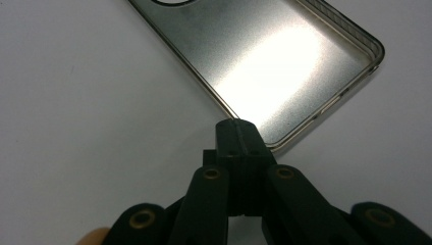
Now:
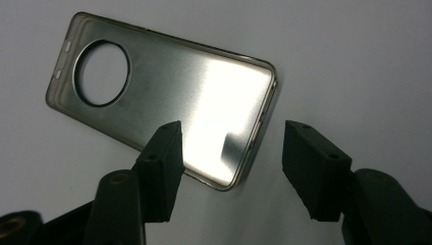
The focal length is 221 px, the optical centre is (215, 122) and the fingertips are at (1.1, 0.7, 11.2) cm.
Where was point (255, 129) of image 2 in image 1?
[330, 101]
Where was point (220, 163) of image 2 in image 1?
[269, 119]
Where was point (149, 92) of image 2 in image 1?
[222, 13]
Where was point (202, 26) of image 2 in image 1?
out of view
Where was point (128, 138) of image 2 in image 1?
[176, 46]
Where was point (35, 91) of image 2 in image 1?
out of view
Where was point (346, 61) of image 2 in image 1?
out of view
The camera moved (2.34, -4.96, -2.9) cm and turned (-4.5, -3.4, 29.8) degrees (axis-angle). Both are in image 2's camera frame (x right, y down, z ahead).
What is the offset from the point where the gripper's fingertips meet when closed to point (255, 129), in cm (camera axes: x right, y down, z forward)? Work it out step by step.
Same point in image 1: (330, 101)
Lens distortion: small
With the camera's turn undone = (330, 101) rotated by (4.5, 3.4, -29.8) degrees = (317, 22)
Parallax in y = 22 - 129 = -107 px
Pixels from centre = 22 - 122 = -100 px
Depth = (focal length * move down - pixels from centre * move ahead) / parallax = (221 * (-4.96) - (-100) * (-2.9)) / (-107) = (-1096.16 - 290) / (-107) = -1386.16 / (-107) = 13.0 cm
Right of the camera = (x - centre x) * depth / focal length = (255 - 215) * 13.0 / 221 = 2.4 cm
Down from the camera = (y - centre y) * depth / focal length = (129 - 122) * 13.0 / 221 = 0.4 cm
From the fingertips = (right, down, depth) - fingertips = (2.4, 0.4, 13.0) - (1.1, 0.7, 11.2) = (1.3, -0.3, 1.8) cm
Between the fingers? no
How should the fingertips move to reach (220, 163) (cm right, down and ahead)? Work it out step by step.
Same point in image 1: (269, 119)
Lens distortion: small
With the camera's turn undone = (269, 119) rotated by (4.5, 3.4, -29.8) degrees = (270, 72)
Parallax in y = 72 - 163 = -91 px
Pixels from centre = 72 - 122 = -50 px
Depth = (focal length * move down - pixels from centre * move ahead) / parallax = (221 * (-4.96) - (-50) * (-2.9)) / (-91) = (-1096.16 - 145) / (-91) = -1241.16 / (-91) = 13.6 cm
Right of the camera = (x - centre x) * depth / focal length = (220 - 215) * 13.6 / 221 = 0.3 cm
Down from the camera = (y - centre y) * depth / focal length = (163 - 122) * 13.6 / 221 = 2.5 cm
From the fingertips = (right, down, depth) - fingertips = (0.3, 2.5, 13.6) - (1.1, 0.7, 11.2) = (-0.8, 1.8, 2.4) cm
Between the fingers? no
